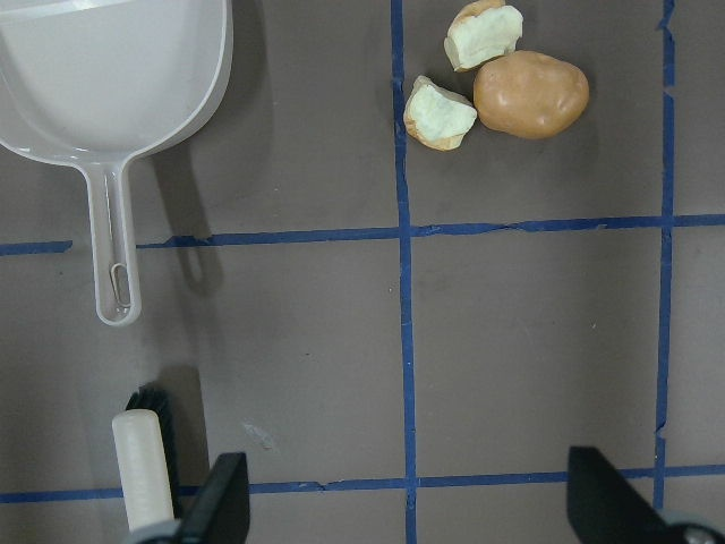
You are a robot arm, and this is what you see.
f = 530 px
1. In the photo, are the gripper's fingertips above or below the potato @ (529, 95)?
Below.
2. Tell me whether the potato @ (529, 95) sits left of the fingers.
Nope.
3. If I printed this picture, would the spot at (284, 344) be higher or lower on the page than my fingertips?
Higher.
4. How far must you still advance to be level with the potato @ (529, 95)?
Approximately 286 millimetres.
